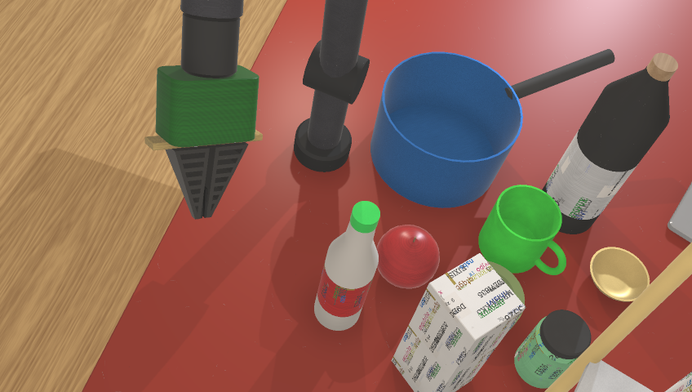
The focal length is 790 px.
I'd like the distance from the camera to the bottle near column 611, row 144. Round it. 0.98 metres
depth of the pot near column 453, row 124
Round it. 1.22 metres
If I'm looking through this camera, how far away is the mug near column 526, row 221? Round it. 1.12 metres
